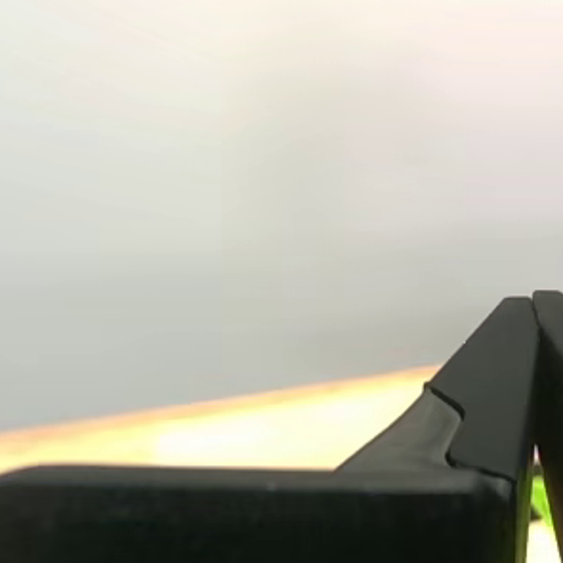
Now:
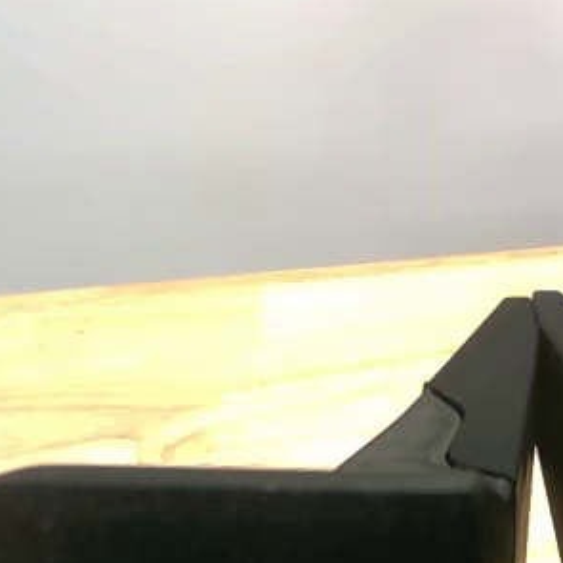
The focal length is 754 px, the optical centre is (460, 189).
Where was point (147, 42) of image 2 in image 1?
[38, 154]
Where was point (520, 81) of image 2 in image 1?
[420, 181]
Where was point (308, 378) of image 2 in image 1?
hidden
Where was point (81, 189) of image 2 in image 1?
out of view
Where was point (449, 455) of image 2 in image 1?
on the gripper
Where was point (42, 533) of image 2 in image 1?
on the gripper
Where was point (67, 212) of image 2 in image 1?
out of view
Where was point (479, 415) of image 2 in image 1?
on the gripper
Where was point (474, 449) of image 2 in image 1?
on the gripper
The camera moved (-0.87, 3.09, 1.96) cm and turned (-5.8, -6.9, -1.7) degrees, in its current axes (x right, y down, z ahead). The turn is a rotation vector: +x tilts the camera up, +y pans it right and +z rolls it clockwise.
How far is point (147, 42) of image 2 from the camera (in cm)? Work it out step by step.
In image 1: (38, 154)
Lens distortion: small
Without the rotation = (38, 154) rotated by (5.8, 6.9, 1.7) degrees = (149, 70)
Shift in y = 70 − 42 = 28 px
Pixels from centre = 70 − 189 = -119 px
Depth = (focal length × move down − pixels from centre × move ahead) ÷ shift = (754 × 3.09 − (-119) × 1.96) ÷ 28 = (2329.86 − (-233.24)) ÷ 28 = 2563.1 ÷ 28 = 91.5 cm
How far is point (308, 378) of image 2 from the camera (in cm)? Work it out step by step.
In image 1: hidden, so can't triangulate
Depth ≈ 39.0 cm
